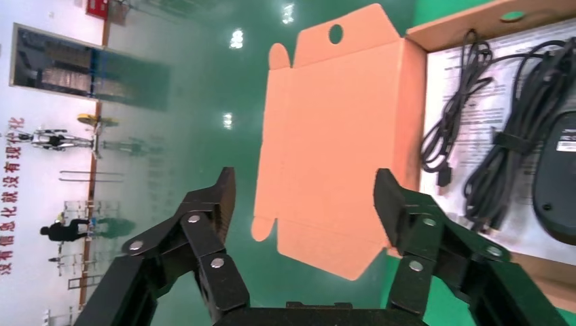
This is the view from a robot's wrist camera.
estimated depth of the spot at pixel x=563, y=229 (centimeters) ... 19
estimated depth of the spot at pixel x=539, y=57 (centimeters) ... 22
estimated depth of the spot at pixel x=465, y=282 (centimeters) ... 10
